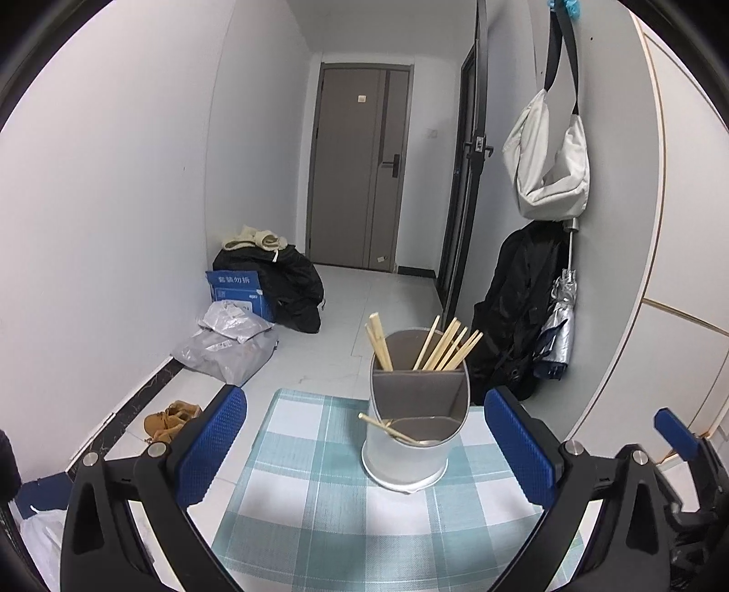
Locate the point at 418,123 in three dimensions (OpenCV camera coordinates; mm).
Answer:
(459, -1595, 1985)

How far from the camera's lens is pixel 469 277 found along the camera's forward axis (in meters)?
1.248

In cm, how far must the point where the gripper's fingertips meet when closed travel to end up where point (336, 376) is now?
105.1

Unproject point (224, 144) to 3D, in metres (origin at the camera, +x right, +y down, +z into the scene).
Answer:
(-0.694, -0.822, 1.088)

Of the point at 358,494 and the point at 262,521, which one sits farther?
the point at 358,494

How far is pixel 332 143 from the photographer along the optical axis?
7.072 ft

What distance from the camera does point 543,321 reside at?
486 millimetres

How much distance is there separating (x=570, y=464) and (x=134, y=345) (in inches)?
44.32

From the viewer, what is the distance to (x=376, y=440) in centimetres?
27.5

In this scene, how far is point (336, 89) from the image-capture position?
192.5 cm

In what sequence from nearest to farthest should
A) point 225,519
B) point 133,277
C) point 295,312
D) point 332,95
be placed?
point 225,519 < point 133,277 < point 295,312 < point 332,95

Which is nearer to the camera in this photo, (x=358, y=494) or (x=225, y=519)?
(x=225, y=519)

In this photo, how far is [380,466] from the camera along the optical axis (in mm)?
288

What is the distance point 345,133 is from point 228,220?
1.449 metres

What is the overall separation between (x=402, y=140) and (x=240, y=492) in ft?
8.228

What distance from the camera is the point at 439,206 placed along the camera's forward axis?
89.29 inches

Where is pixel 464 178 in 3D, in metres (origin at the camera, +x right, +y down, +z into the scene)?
(0.720, -0.953, 1.779)

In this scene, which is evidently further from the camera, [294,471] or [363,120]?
[363,120]

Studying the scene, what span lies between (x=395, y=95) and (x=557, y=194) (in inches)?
87.65

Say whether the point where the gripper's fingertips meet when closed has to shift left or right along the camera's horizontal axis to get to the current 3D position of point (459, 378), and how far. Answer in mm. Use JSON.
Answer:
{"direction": "right", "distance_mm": 106}

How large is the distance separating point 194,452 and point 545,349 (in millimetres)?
568

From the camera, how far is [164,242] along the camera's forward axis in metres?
0.854

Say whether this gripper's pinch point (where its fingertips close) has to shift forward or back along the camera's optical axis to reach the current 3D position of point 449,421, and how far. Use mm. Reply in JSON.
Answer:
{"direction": "forward", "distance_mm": 137}

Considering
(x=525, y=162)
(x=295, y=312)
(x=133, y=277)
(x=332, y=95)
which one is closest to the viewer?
(x=525, y=162)

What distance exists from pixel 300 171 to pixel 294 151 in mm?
228

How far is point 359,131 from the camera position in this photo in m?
2.085

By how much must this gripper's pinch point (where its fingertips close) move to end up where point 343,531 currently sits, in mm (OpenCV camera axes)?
(-23, 205, 103)
